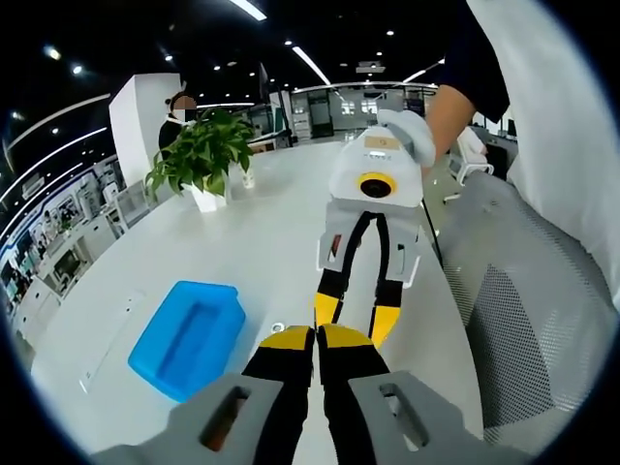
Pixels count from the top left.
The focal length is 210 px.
Is the gap between the camera and the point at (403, 209) smaller than 7 centimetres?
1: No
2: Yes
Answer: 1
Is distance camera to the point at (302, 213) smaller than 70 centimetres?
1: No
2: Yes
Answer: 2
Please determine whether the point at (385, 351) is closer to the camera than the point at (338, 310).
1: Yes
2: No
Answer: 2
Give me the depth of the point at (245, 251).
1: 41 centimetres
2: 85 centimetres
Answer: 1
The point at (309, 104) closer than the point at (422, 388)?
1: No
2: Yes
Answer: 1
Calculate the distance from the point at (403, 209) to the point at (309, 104).
1: 301 centimetres
2: 609 centimetres
Answer: 2
